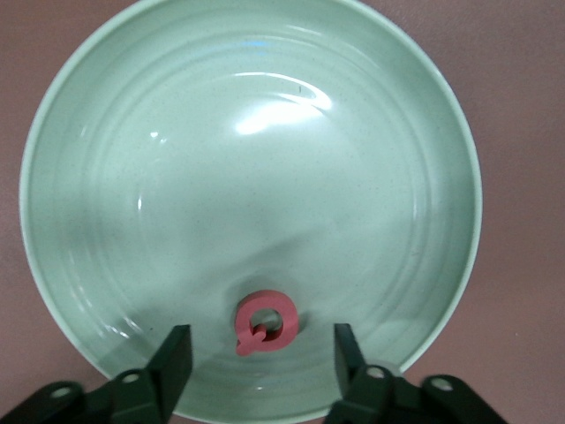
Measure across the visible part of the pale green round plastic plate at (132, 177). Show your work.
True span ≈ 19.6 cm
Opposite edges: (20, 212), (480, 212)
Span in pixels = 480 − 20 = 460 px
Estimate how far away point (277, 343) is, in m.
0.18
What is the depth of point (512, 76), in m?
0.16
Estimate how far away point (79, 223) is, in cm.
15.7
